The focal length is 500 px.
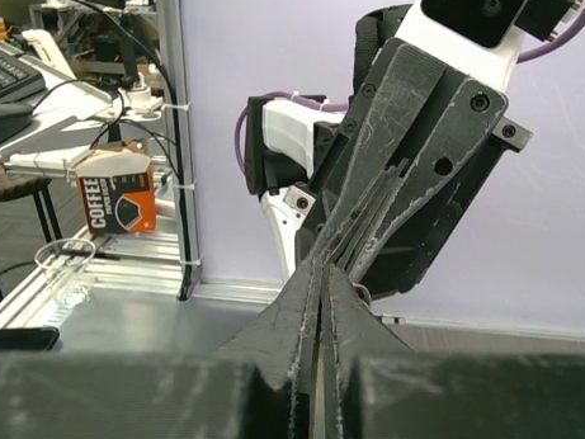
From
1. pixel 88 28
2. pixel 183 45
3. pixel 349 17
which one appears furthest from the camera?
pixel 88 28

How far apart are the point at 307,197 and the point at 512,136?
0.100 metres

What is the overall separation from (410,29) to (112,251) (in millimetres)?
894

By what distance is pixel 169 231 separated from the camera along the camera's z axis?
108.1cm

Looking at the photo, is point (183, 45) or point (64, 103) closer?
point (64, 103)

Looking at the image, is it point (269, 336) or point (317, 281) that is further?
point (317, 281)

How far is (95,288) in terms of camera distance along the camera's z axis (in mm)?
897

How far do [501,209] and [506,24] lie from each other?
2.059ft

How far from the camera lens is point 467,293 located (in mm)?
865

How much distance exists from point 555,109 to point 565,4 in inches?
22.45

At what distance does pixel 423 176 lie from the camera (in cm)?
19.2

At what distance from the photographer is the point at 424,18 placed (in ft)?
0.738

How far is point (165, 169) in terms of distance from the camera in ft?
3.596

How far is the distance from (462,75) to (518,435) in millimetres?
202

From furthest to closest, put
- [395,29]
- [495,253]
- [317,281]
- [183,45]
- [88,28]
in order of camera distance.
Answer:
[88,28] > [495,253] > [183,45] > [395,29] > [317,281]

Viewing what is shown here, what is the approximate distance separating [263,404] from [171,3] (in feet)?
2.386

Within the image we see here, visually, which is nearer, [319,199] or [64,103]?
[319,199]

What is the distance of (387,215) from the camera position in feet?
0.596

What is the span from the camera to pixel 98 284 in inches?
35.76

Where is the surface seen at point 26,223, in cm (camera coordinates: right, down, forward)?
(-139.7, 2.3, 270.6)

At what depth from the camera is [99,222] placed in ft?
3.430

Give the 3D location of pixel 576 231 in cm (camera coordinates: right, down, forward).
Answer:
(46.5, 2.0, 77.8)

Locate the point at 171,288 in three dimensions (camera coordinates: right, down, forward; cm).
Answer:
(-21.2, 12.3, 89.9)
